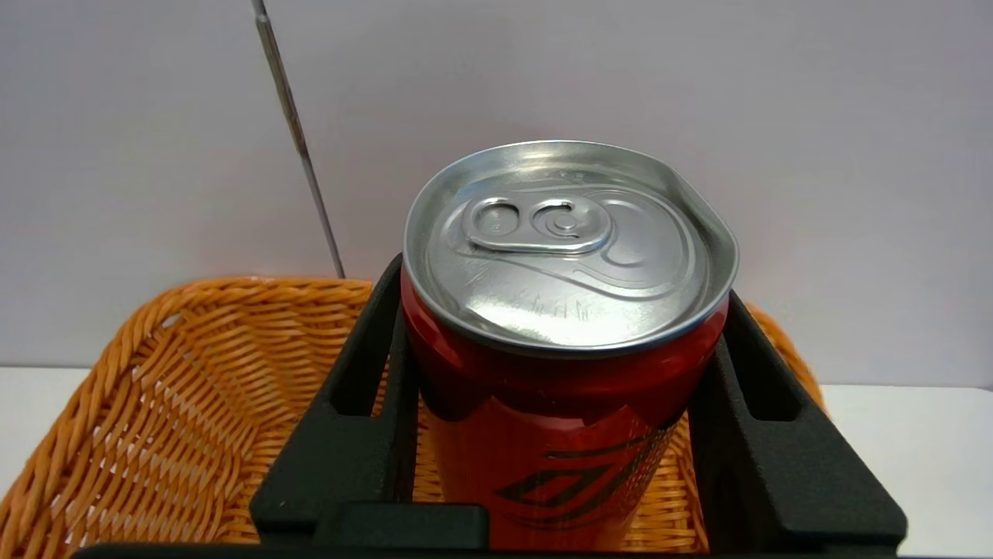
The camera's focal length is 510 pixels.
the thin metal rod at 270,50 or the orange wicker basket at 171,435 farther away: the orange wicker basket
